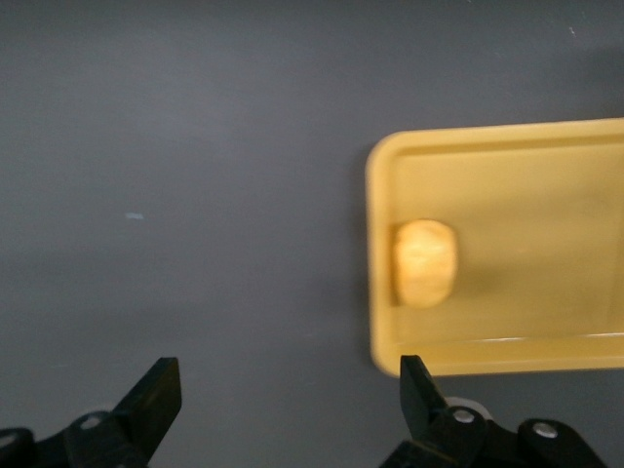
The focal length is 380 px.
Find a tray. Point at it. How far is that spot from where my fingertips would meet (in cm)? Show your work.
Where the fingertips would meet: at (291, 381), depth ≈ 16.4 cm
Tray: at (526, 195), depth ≈ 39.1 cm
Forward = object depth − fingertip depth = 39.1 − 16.4 = 22.7 cm
Right of the fingertips ≈ 23.1 cm
Down from the fingertips ≈ -10.7 cm
Total distance = √(forward² + right² + down²) = √(22.7² + 23.1² + (-10.7)²) = 34.1 cm
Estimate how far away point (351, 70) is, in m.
0.372
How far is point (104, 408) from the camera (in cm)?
47.4
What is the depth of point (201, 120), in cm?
38.7
